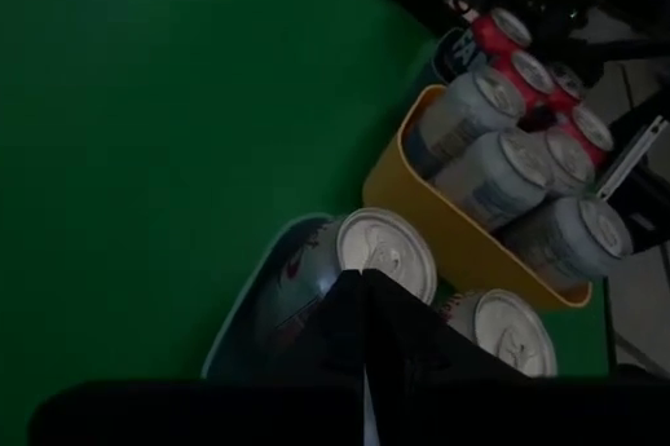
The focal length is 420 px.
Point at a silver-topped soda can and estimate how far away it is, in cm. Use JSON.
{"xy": [479, 107], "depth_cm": 31.8}
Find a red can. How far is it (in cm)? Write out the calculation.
Position in the image: (516, 65)
Opposite edges: (508, 54), (544, 100)
Size in the image = sqrt((544 - 508)^2 + (100 - 54)^2) = 58 px
Actual size ≈ 5.2 cm
Depth = focal length * actual size / size in the image = 420 * 5.2 / 58 = 37.7 cm
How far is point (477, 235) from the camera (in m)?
0.311
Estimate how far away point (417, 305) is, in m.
0.082
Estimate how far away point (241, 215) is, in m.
0.317
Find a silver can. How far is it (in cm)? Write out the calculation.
Position in the image: (370, 239)
Opposite edges: (257, 297), (427, 246)
Size in the image = sqrt((427 - 257)^2 + (297 - 246)^2) = 177 px
Actual size ≈ 9.4 cm
Depth = focal length * actual size / size in the image = 420 * 9.4 / 177 = 22.3 cm
